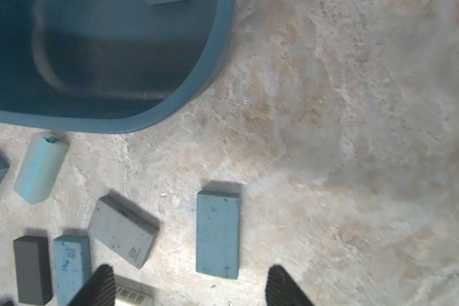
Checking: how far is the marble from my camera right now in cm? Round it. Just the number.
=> 14
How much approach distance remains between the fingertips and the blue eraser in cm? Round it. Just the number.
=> 5
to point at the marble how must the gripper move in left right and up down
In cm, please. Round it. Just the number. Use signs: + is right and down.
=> (9, -2)
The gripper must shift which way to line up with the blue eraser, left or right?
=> right
